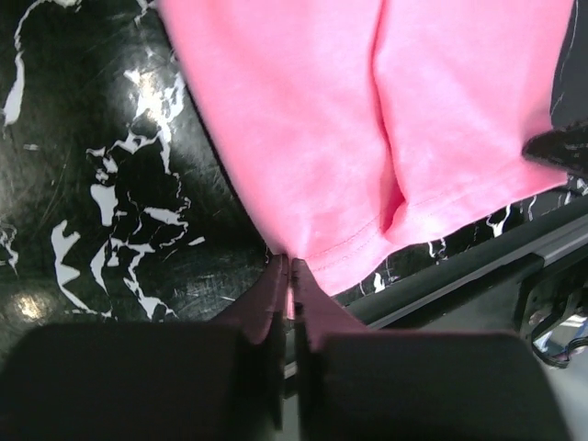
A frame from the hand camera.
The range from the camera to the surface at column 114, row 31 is 10.6 cm.
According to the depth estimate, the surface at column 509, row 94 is 18.7 cm from the camera.
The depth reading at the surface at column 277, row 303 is 10.2 cm.
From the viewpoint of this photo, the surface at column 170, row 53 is 11.5 cm away.
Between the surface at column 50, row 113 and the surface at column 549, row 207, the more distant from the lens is the surface at column 549, row 207.
